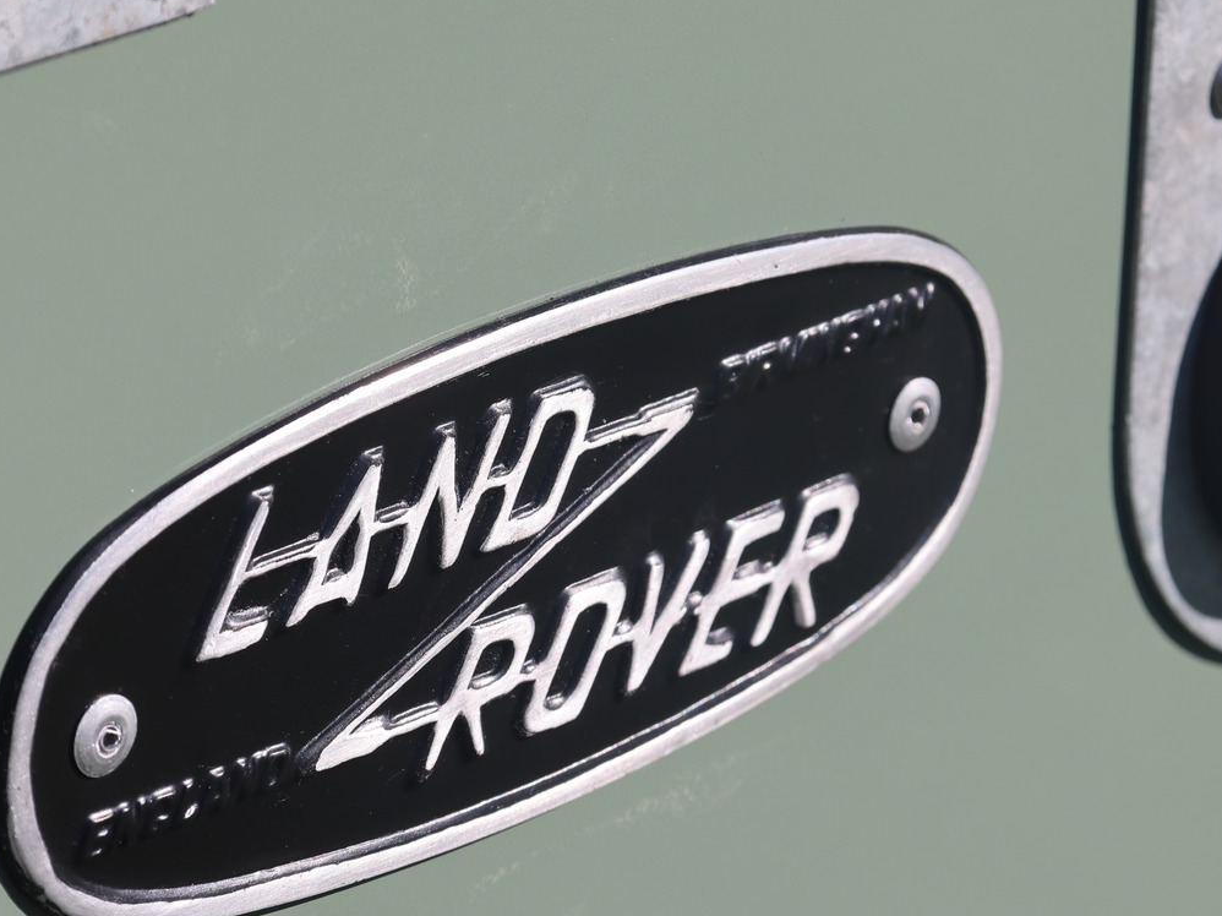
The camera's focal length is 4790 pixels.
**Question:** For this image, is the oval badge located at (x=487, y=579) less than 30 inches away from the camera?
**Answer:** Yes

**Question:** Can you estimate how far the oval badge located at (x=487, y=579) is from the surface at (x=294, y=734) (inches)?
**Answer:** Approx. 1.3 inches

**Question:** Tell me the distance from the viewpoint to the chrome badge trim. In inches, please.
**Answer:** Approx. 24.5 inches

